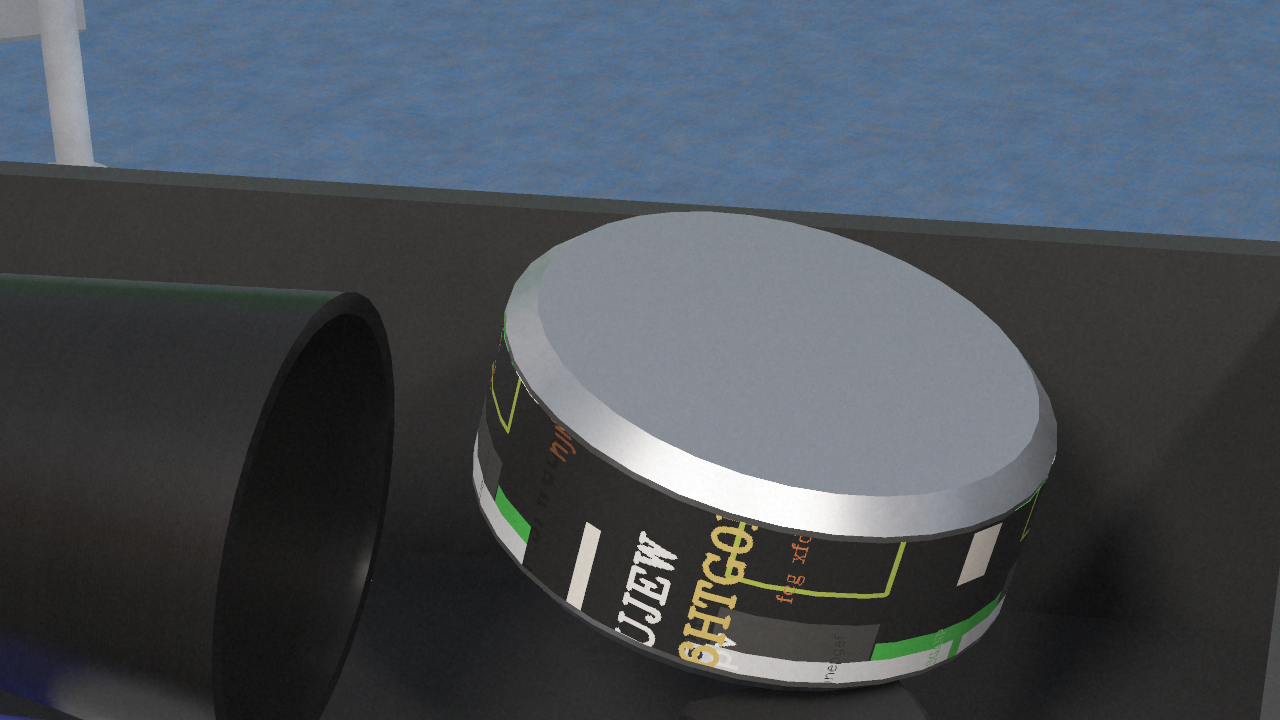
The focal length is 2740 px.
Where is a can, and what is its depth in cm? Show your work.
Position in the image: (760, 450)
Edges: (494, 359), (1023, 544)
Size in the image = sqrt((1023 - 494)^2 + (544 - 359)^2) = 560 px
Actual size: about 8.2 cm
Distance = focal length * actual size / size in the image = 2740 * 8.2 / 560 = 40.1 cm
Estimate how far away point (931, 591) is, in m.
0.388
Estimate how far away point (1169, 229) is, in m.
3.160
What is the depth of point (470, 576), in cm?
51.7
